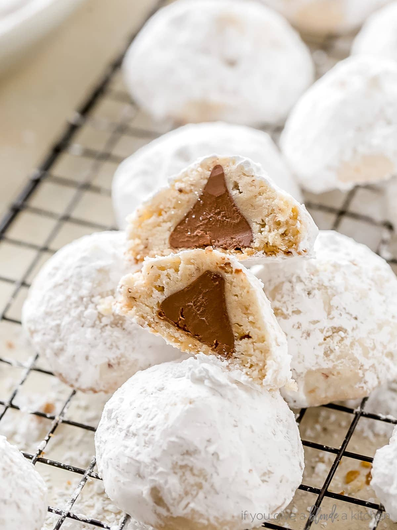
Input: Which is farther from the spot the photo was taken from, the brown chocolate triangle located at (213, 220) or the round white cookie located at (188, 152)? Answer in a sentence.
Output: Given the brown chocolate triangle located at (213, 220) and the round white cookie located at (188, 152), the farther one from the lens is the round white cookie.
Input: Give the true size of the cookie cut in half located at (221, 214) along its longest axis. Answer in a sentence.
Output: The longest side of the cookie cut in half located at (221, 214) is approximately 4.2 cm.
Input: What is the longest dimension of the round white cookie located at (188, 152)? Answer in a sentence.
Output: The longest visible dimension of the round white cookie located at (188, 152) is 4.9 cm.
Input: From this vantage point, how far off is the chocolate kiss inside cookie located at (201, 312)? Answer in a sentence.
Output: From the viewpoint of this photo, the chocolate kiss inside cookie located at (201, 312) is 23.2 cm away.
